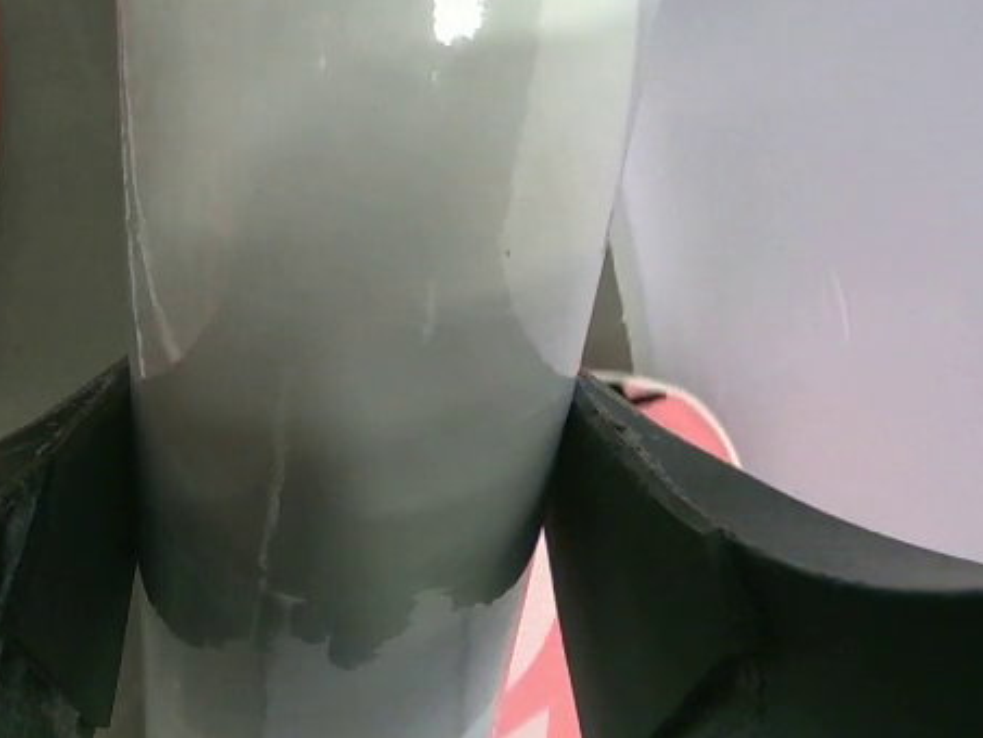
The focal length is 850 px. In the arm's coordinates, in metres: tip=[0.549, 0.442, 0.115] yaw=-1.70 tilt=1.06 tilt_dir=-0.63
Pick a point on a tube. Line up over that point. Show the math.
Tube: pixel (372, 166)
Where the gripper would land: (145, 342)
Gap right in the picture ~ -0.039 m (as if seen from straight overhead; perspective puts the point's pixel right of the landing spot)
Gap up in the picture ~ 0.029 m
Picture right, in the arm's axes = (cos(yaw), sin(yaw)) = (cos(-1.70), sin(-1.70)) = (-0.129, -0.992)
Picture up, in the arm's axes = (-sin(yaw), cos(yaw)) = (0.992, -0.129)
Move = gap right * picture right + gap up * picture up = -0.039 * (-0.129, -0.992) + 0.029 * (0.992, -0.129) = (0.034, 0.035) m
Goal = tip + move = (0.549, 0.442) + (0.034, 0.035) = (0.583, 0.477) m
Length of the move = sqrt(0.034**2 + 0.035**2) = 0.049 m
Lined up already (within 0.02 m)? 0.049 >= 0.02, so no
